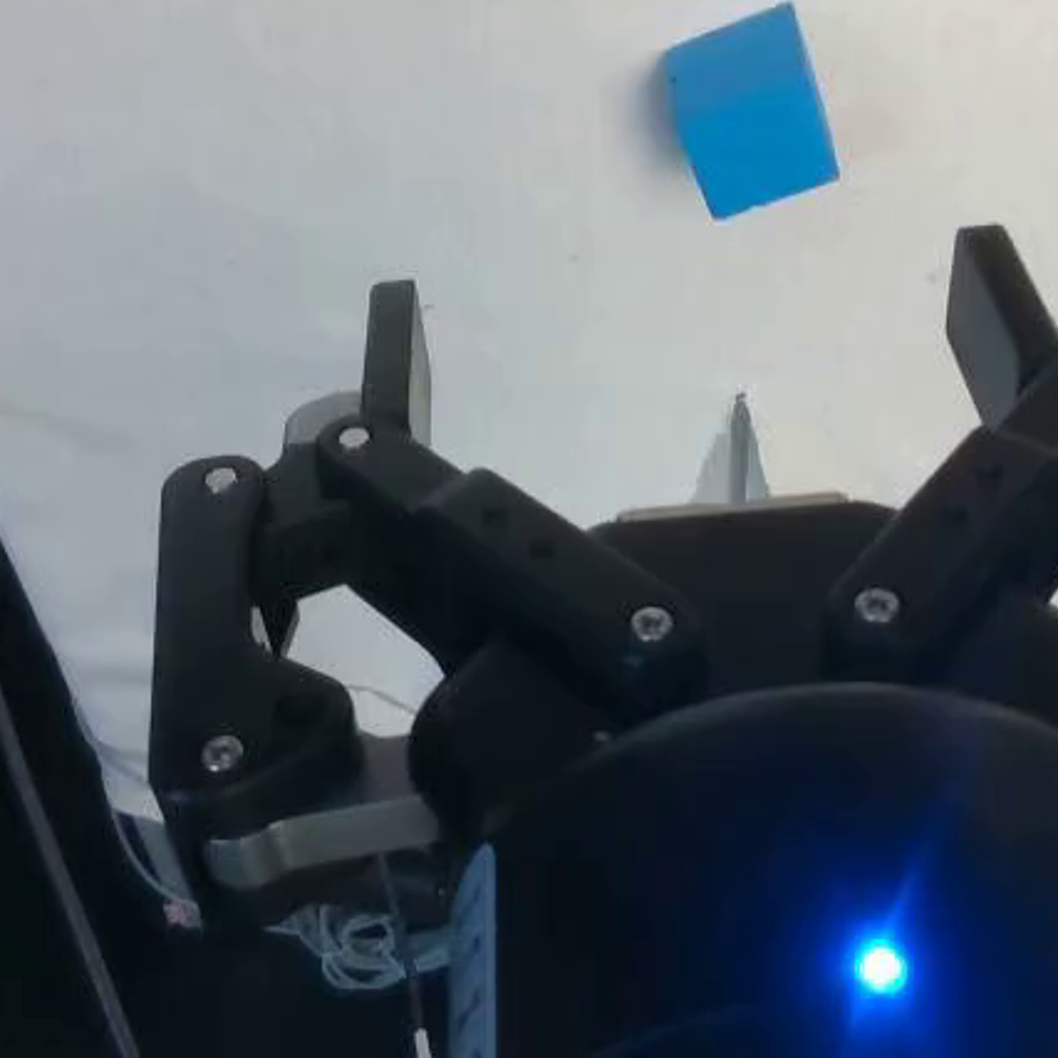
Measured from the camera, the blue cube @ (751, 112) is 21in away.
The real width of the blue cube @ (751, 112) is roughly 2in.
